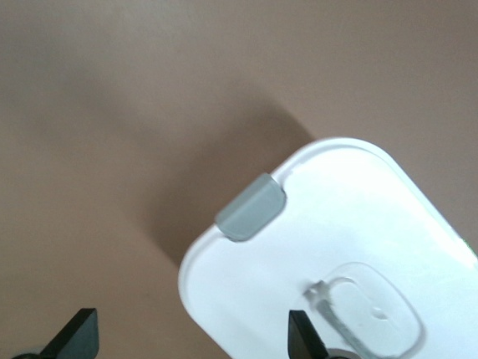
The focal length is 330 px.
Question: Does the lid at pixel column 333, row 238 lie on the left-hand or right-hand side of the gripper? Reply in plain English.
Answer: From what I can see, right.

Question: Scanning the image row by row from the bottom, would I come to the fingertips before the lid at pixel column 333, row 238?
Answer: Yes.

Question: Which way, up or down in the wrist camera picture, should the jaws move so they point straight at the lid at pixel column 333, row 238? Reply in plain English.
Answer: Looks like up.

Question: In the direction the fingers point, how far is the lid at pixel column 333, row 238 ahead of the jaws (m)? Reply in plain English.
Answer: About 0.125 m.

